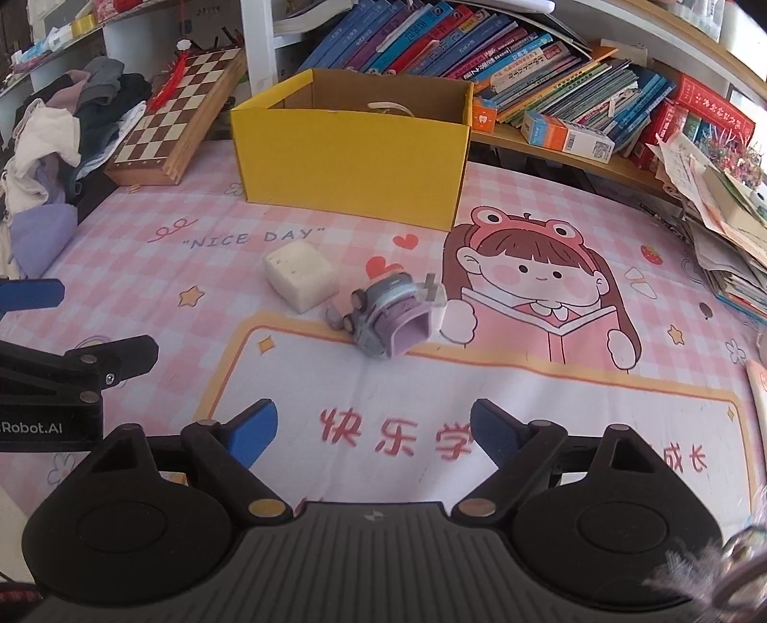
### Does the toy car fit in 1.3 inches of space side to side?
no

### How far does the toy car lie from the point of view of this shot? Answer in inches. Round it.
9

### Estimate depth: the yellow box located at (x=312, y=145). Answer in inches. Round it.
12

